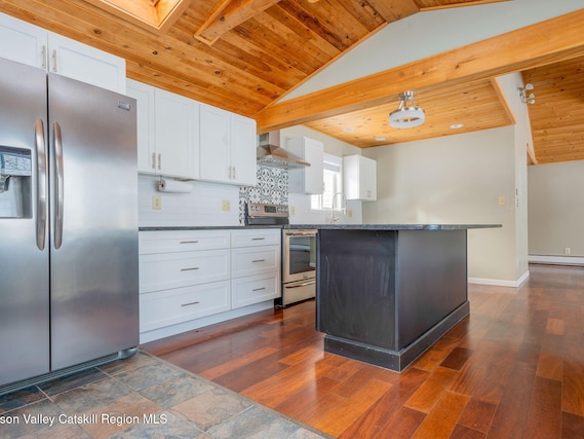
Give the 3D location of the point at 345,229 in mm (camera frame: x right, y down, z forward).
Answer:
(345, 66, 2192)

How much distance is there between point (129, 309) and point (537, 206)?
865 cm

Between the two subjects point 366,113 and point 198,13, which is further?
point 366,113

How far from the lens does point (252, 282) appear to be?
331 cm

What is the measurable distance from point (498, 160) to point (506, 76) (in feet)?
4.31

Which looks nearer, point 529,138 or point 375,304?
point 375,304

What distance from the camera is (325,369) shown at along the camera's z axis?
208 centimetres

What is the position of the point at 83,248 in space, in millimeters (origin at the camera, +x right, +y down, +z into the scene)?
(-1192, 165, 2013)

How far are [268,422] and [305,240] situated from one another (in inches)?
98.8

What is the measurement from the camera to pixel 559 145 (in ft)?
21.4

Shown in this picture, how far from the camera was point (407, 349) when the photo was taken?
2.12 meters

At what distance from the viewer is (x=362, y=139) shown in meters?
5.66

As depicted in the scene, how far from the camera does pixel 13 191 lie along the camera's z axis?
6.06 ft

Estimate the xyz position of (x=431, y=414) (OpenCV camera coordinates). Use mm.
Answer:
(646, 900, 1563)

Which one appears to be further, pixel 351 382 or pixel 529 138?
pixel 529 138

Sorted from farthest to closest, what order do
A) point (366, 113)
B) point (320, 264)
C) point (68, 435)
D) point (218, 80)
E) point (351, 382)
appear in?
point (366, 113), point (218, 80), point (320, 264), point (351, 382), point (68, 435)

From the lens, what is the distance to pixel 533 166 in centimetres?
772

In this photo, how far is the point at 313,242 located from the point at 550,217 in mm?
6553

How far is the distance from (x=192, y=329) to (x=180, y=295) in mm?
368

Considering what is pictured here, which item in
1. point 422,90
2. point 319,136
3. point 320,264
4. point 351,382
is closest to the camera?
point 351,382

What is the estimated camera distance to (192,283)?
9.22 feet

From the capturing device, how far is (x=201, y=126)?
3272mm

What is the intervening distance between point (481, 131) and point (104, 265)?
5121mm
